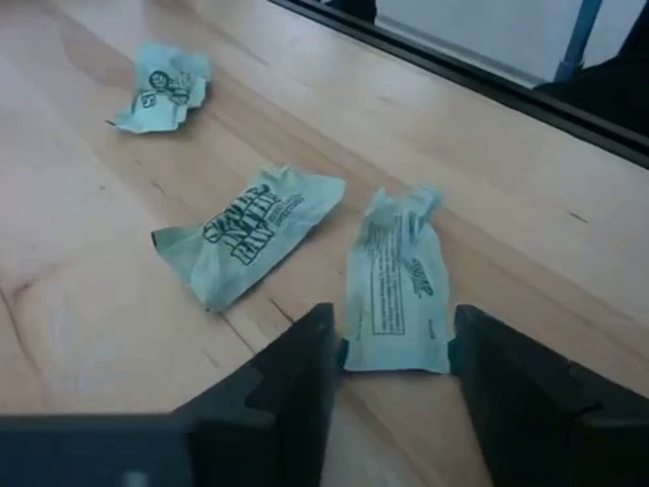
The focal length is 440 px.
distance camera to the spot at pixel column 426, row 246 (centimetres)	12.2
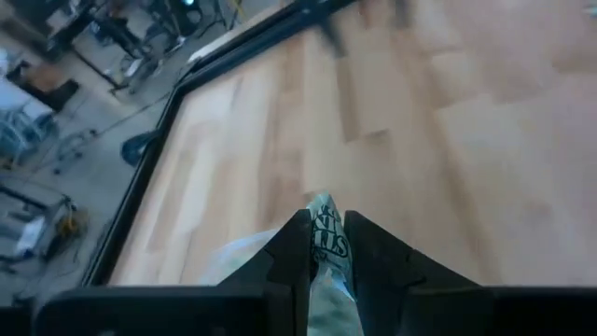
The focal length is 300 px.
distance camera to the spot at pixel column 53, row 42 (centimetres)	356.7
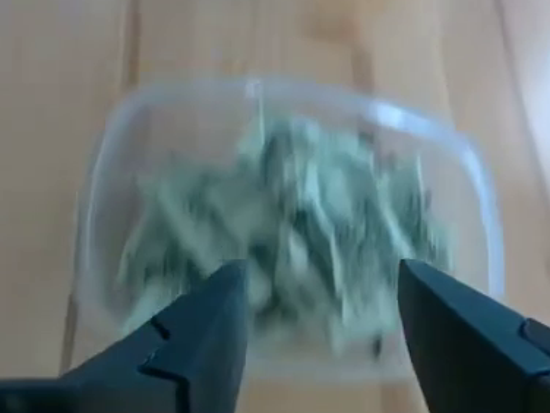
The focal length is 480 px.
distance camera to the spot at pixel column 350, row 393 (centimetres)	19.0
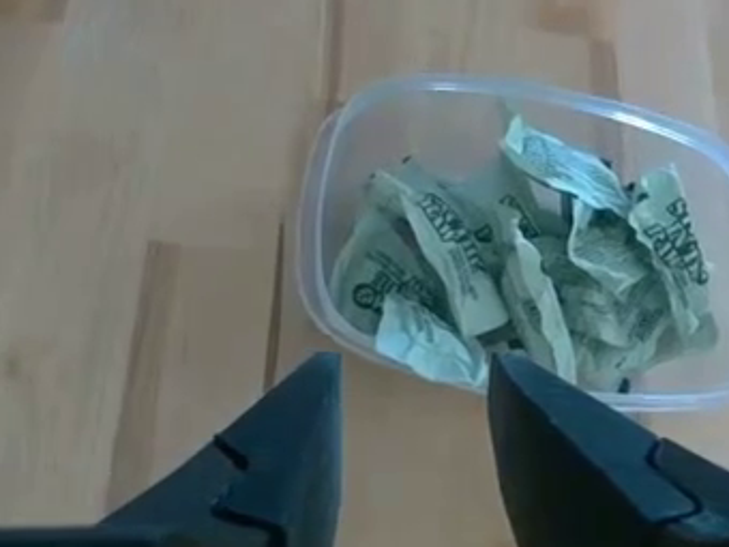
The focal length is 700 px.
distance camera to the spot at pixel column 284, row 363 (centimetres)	23.1
